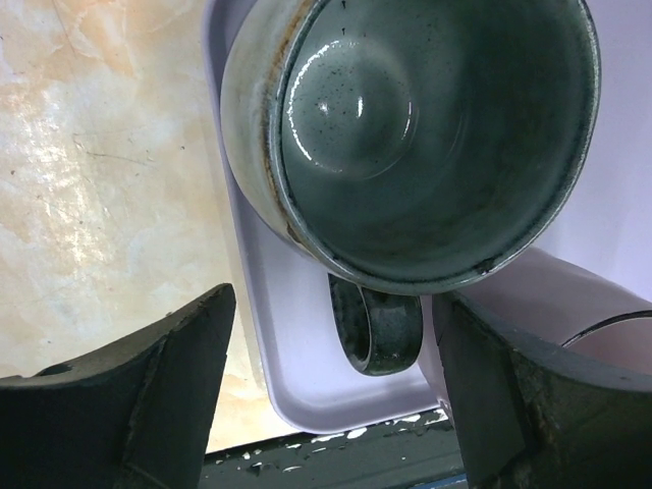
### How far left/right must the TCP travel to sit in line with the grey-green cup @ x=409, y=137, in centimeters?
2.9 cm to the right

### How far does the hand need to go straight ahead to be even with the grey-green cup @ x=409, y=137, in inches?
about 2.0 in

